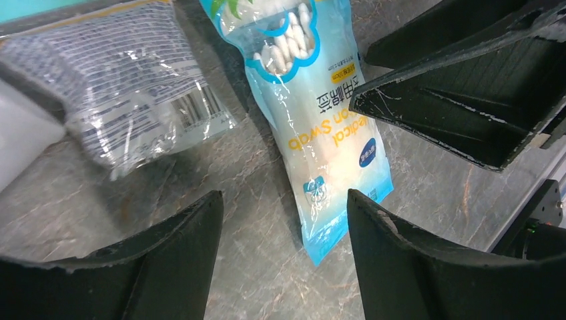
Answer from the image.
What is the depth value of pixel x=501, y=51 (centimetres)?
Approximately 11.7 cm.
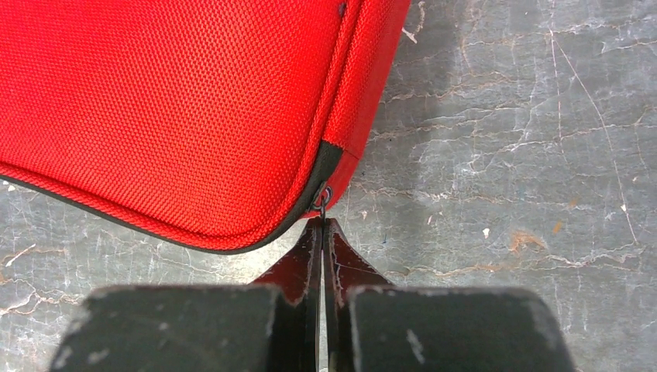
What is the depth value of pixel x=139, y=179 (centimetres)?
Approximately 12.4 cm.
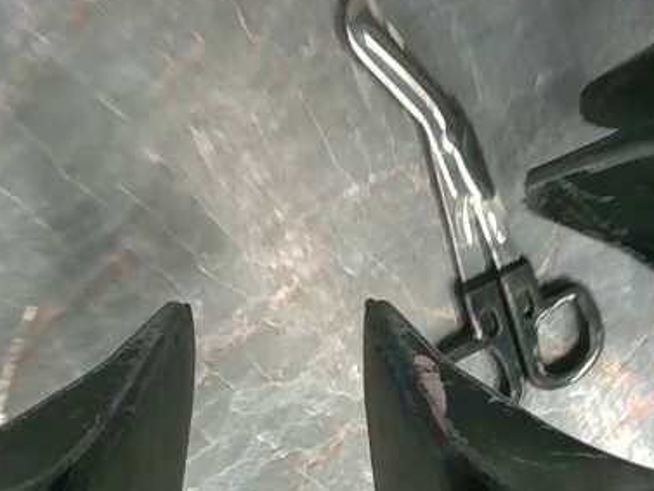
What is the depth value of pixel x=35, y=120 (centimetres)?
Approximately 17.6 cm.
